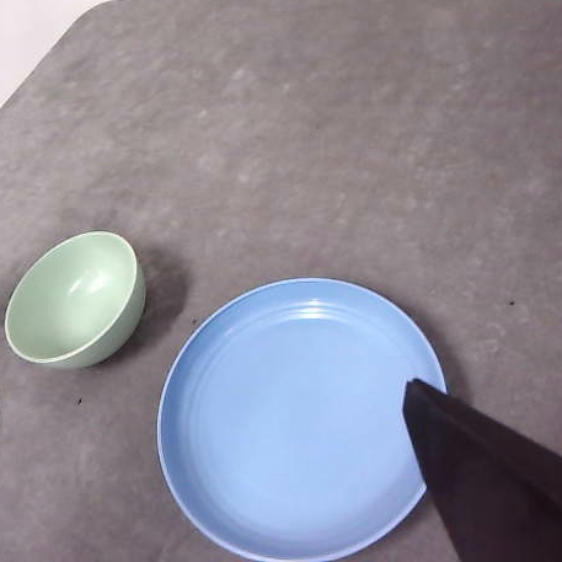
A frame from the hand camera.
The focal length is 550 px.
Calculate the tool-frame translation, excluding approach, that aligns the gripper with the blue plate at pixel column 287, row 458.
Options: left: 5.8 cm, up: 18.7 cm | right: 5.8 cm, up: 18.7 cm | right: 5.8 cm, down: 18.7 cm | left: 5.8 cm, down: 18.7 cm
right: 5.8 cm, down: 18.7 cm
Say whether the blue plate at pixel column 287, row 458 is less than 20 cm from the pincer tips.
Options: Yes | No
No
